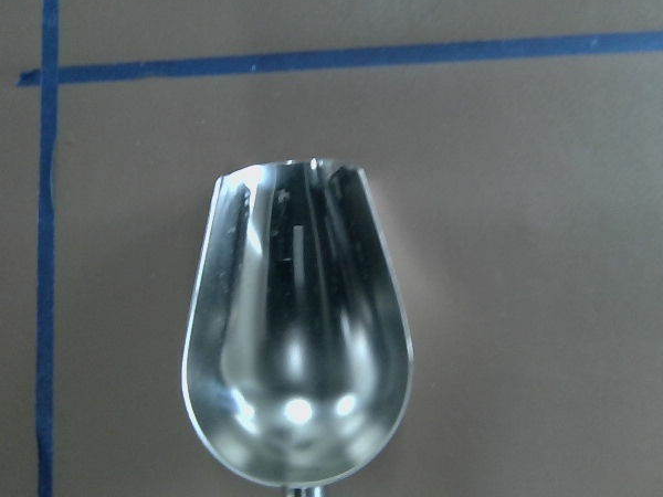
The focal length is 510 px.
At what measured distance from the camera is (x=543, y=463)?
244 mm

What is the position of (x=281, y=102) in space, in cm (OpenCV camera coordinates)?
(-2.6, -7.6, 26.5)

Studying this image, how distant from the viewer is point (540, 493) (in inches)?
9.60

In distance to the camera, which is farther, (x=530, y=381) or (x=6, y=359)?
(x=6, y=359)

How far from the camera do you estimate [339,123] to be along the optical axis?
26.2 cm

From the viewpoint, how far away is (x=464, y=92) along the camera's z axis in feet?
0.840

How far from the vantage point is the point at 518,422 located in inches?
9.71

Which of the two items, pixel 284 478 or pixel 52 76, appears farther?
pixel 52 76

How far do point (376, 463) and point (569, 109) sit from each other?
0.652ft

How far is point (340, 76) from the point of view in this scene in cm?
26.3

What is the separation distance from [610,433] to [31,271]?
1.004ft

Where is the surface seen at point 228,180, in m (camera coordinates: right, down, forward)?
(-0.053, -0.035, 0.261)

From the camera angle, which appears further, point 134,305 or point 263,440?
point 134,305

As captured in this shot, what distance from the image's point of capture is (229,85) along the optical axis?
0.881ft

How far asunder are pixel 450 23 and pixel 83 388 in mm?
268

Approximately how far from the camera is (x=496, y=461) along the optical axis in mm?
247

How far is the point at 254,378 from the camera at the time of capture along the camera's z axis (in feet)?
0.828

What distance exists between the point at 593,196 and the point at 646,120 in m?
0.045

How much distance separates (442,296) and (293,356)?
79 mm

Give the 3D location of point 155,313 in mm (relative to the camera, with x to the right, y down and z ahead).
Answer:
(-92, 34, 268)

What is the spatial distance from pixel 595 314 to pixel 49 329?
27.9 centimetres
